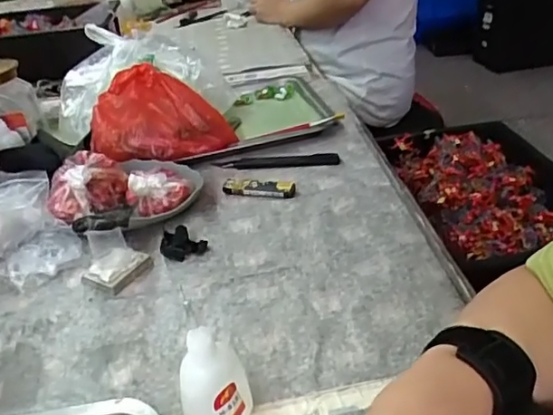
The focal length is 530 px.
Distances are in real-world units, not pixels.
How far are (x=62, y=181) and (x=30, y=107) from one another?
0.682 feet

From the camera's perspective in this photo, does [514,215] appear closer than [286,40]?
Yes

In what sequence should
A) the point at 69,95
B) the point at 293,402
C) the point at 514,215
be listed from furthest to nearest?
the point at 514,215 > the point at 69,95 > the point at 293,402

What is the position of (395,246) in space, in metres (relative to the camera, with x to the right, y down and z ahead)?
(0.106, 0.035, 0.474)

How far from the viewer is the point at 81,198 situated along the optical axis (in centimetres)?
53.2

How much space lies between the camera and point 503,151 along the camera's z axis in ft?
3.36

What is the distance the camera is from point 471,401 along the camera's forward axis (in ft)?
0.86

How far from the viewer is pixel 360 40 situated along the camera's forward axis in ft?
3.63

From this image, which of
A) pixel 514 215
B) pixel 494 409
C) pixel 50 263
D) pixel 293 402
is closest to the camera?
pixel 494 409

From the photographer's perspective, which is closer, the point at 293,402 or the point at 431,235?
the point at 293,402

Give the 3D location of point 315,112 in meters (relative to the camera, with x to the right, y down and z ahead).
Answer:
(0.052, -0.127, 0.717)

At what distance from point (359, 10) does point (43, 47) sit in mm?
610

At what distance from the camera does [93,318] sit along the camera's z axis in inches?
17.54

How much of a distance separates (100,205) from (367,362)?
31.8 centimetres

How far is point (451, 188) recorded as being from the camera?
913mm

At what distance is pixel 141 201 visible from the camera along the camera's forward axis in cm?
56.1

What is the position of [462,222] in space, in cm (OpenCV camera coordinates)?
(30.1, 2.4, 85.5)

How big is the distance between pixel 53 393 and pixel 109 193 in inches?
9.01

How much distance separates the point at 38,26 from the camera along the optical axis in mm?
1094

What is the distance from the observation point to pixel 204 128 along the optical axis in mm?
629

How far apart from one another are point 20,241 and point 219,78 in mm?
362

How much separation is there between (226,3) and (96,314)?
40.21 inches
